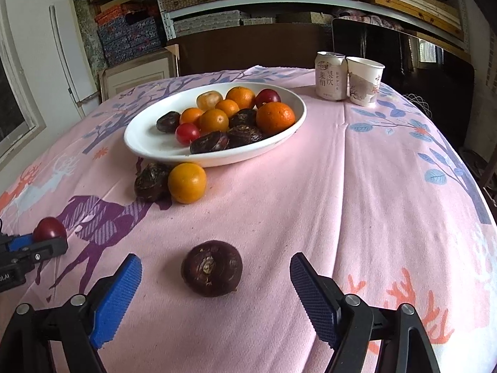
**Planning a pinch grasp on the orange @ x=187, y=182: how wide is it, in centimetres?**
That'd be about 3.7 cm.

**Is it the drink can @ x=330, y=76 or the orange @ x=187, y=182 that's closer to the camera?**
The orange.

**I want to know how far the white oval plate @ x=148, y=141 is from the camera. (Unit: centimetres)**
Estimated at 29.1 cm.

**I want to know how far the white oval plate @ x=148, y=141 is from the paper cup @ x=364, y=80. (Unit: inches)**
About 14.4 in apart.

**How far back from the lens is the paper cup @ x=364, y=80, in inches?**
Roughly 10.4 in.

